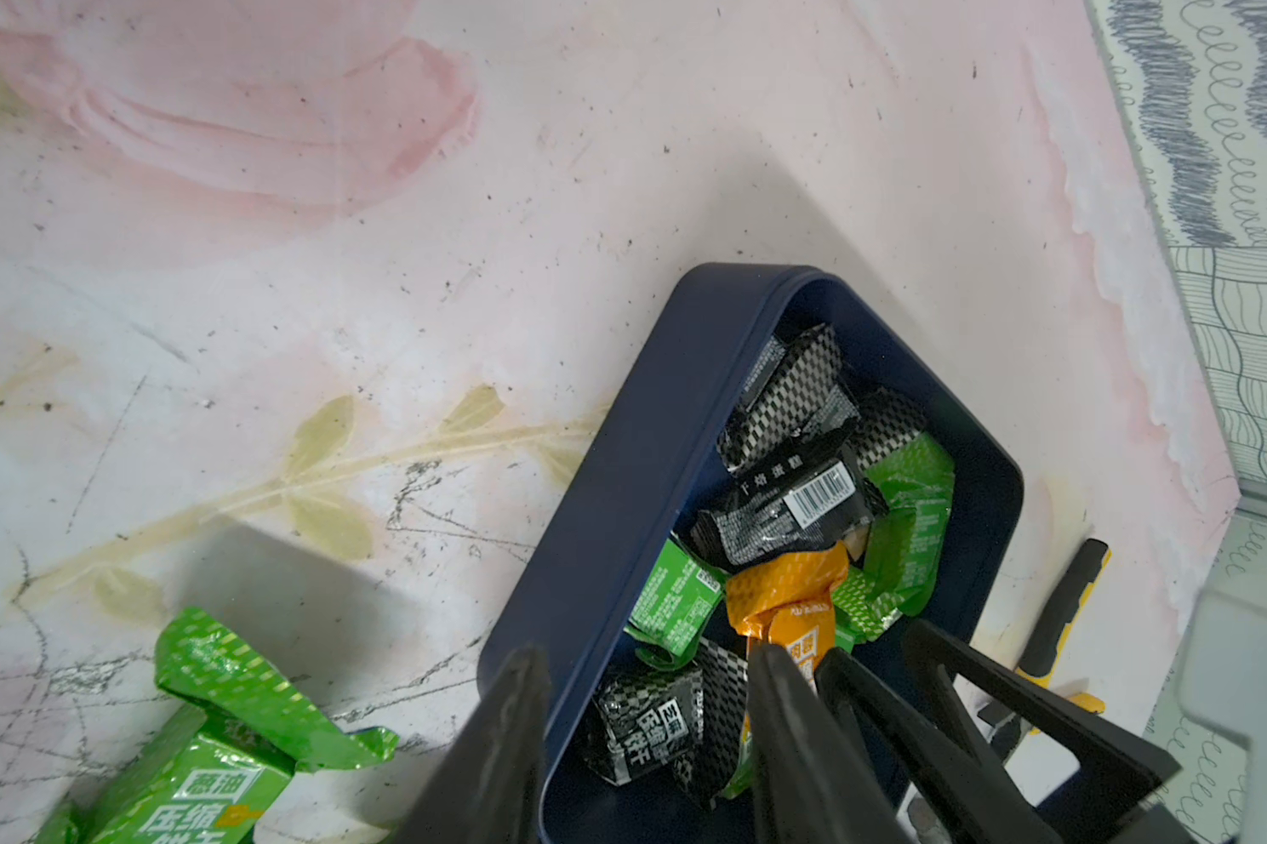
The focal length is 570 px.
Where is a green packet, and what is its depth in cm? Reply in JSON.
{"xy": [679, 597], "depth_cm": 22.2}
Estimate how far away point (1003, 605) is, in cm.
39.4
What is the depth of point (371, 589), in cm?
18.4
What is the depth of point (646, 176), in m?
0.213
